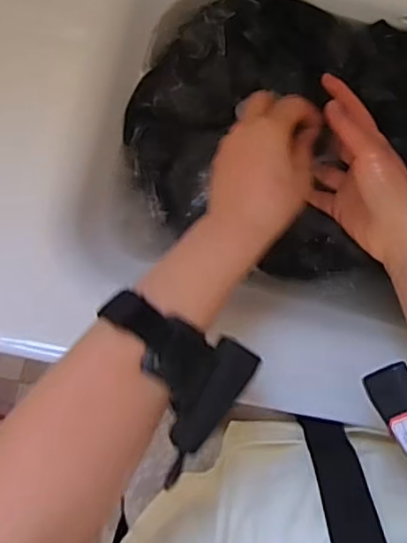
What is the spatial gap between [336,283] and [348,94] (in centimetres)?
17.3

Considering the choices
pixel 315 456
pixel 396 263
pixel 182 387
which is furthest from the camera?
pixel 315 456

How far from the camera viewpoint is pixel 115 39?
0.459 meters

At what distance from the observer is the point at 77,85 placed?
0.465m

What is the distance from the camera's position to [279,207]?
39.5cm

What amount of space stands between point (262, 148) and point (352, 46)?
18.8 cm

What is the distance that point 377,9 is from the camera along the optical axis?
0.472 metres

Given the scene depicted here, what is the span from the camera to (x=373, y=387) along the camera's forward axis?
1.297 ft

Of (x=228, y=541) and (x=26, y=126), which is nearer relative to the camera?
(x=228, y=541)

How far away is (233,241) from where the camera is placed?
38.8 centimetres

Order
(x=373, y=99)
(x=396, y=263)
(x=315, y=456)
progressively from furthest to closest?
(x=373, y=99), (x=315, y=456), (x=396, y=263)

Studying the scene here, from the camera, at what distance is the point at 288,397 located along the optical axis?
0.493 m

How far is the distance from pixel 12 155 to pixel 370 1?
0.347 meters

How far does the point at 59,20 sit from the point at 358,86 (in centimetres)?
27.4

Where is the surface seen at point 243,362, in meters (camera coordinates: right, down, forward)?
(0.028, 0.055, 0.396)

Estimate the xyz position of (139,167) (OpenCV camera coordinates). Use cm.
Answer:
(-5.7, -9.6, 50.9)

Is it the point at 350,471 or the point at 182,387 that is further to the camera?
the point at 350,471

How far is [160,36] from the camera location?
0.488 metres

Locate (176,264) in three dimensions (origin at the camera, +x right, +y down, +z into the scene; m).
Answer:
(-0.017, -0.008, 0.382)

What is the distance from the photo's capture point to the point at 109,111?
1.574ft

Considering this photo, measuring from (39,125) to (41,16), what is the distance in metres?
0.091

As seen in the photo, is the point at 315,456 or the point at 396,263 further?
the point at 315,456

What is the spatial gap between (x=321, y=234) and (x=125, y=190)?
181 mm
